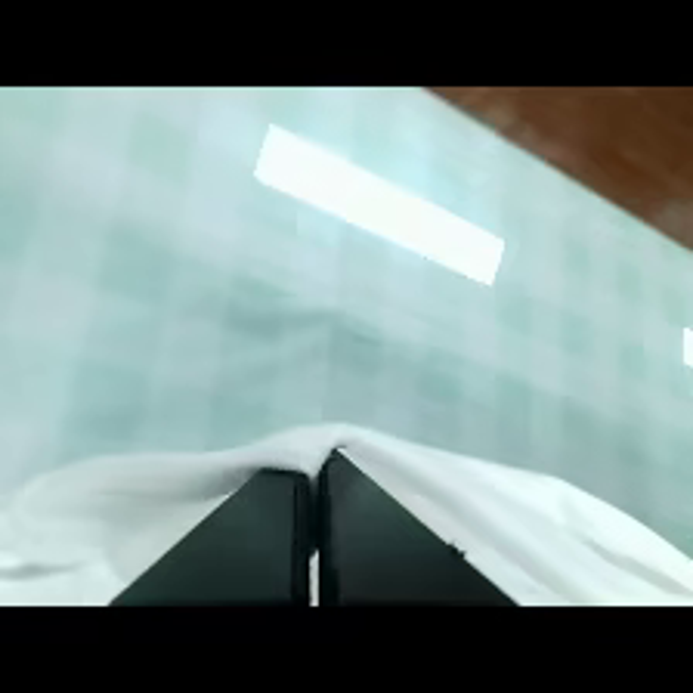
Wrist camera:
Given point (131, 292) and point (589, 304), return the one farther from the camera. Reply in plain English.
Looks like point (589, 304).
Estimate the camera's range to point (239, 171). In millimeters, please. Reply in plain English.
Close to 469 millimetres.
Compare point (180, 131) with point (413, 162): which one is closer to the camera? Reply in plain English.
Point (180, 131) is nearer the lens.
What distance is there between point (239, 171) and point (283, 180) in millimeters? Reply in plain English.
Approximately 32 millimetres.
the depth at point (283, 180) in millimeters? Reply in plain English.
The depth is 488 millimetres.
What's the z-distance of point (679, 431) from the camera in millimeters? Reply in plain English.
689 millimetres or so.
Measure point (131, 292) to point (413, 162), straight line. In millimeters, please. Reply in plain English.
~255 millimetres
